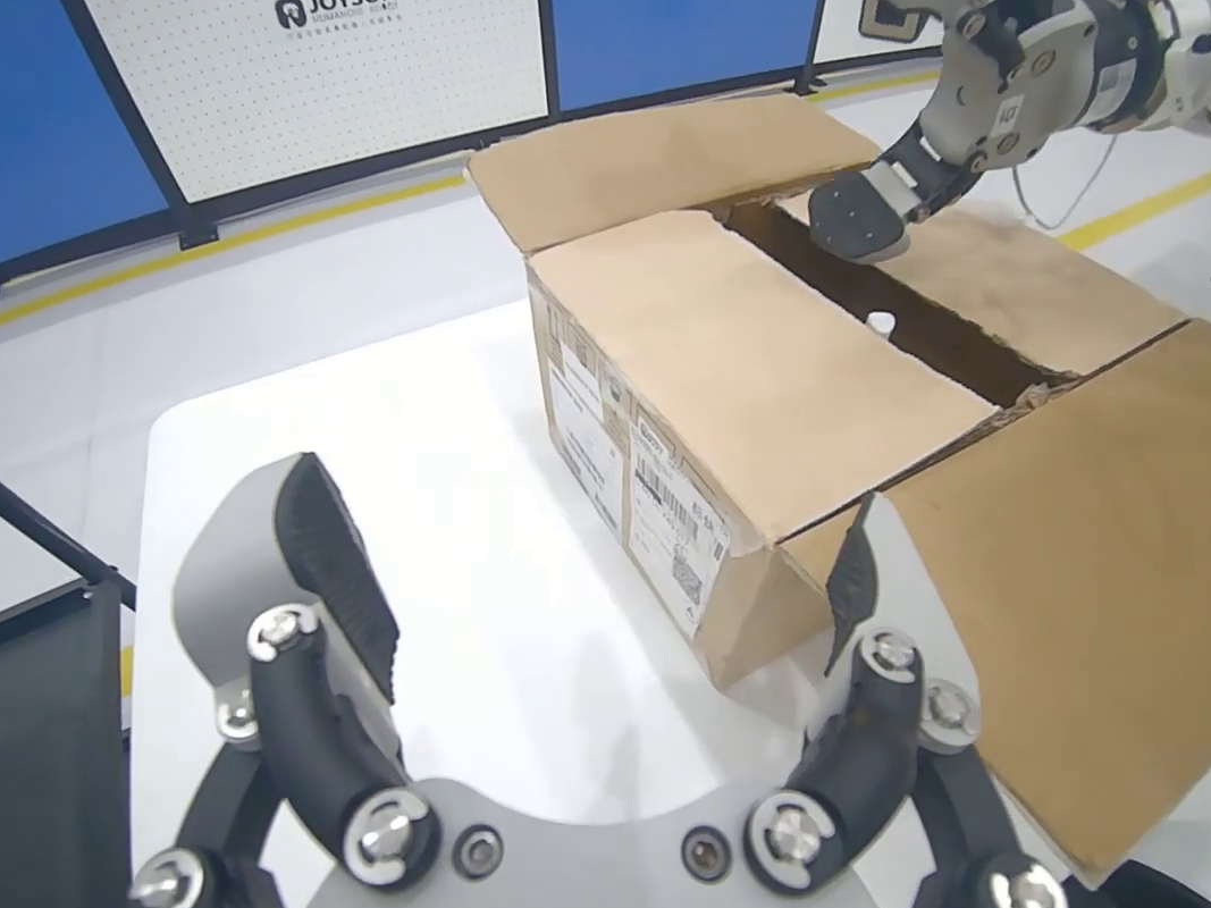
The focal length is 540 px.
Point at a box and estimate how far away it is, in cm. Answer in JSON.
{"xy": [1092, 464], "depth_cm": 20.8}
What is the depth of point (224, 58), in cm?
168.1
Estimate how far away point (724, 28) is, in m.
2.384
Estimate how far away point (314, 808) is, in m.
0.062
